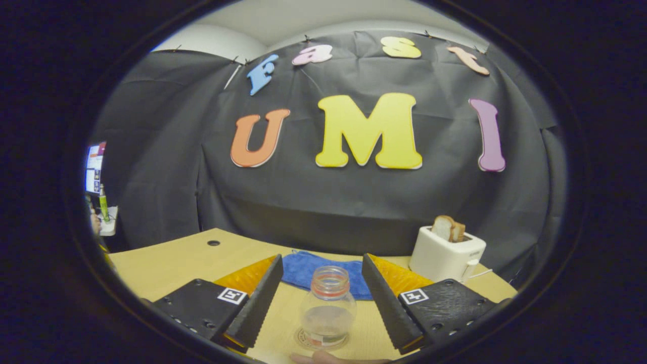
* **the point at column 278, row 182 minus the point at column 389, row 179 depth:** 100 mm
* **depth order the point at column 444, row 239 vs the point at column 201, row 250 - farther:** the point at column 201, row 250
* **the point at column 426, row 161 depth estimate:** 453 mm
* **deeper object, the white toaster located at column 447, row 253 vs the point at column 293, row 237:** the point at column 293, row 237
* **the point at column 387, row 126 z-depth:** 486 mm
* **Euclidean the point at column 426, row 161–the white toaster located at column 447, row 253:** 333 mm
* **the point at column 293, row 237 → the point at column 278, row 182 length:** 242 mm
